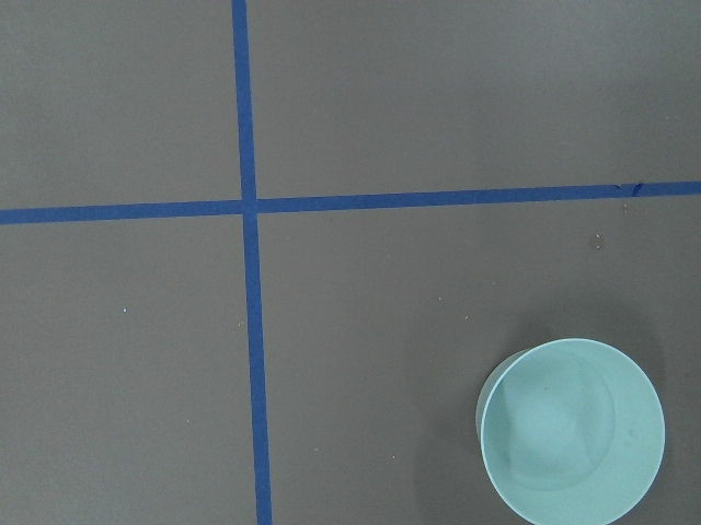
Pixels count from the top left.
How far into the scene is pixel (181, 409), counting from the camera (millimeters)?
346mm.
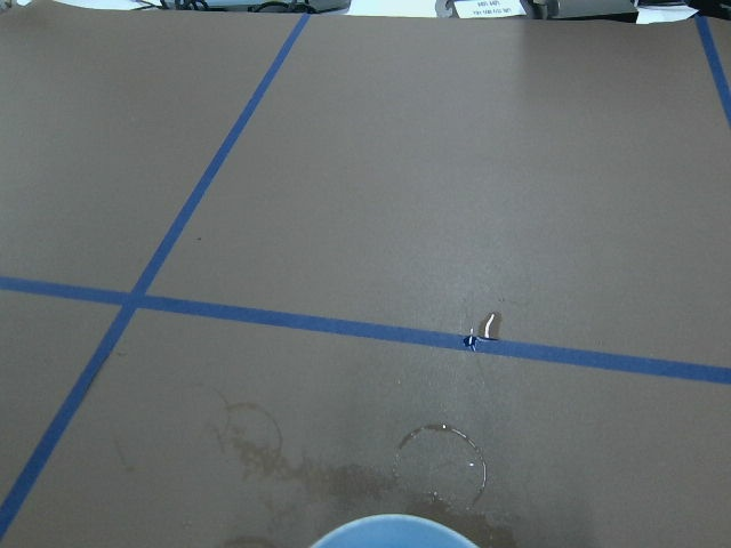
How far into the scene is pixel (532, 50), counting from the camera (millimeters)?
502mm.
